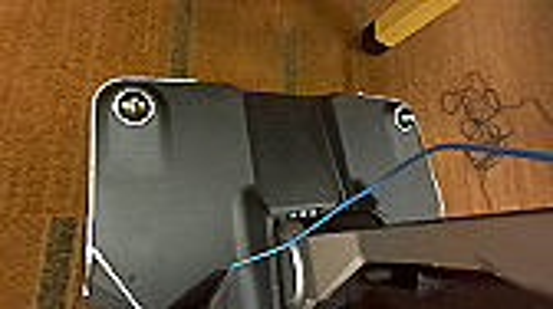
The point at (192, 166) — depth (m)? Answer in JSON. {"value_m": 0.449}
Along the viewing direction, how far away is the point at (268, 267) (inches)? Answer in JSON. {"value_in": 16.2}
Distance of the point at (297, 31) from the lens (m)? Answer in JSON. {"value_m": 0.963}
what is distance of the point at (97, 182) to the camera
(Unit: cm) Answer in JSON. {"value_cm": 39.6}
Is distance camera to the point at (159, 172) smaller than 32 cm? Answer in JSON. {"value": false}
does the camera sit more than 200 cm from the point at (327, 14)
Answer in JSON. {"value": false}
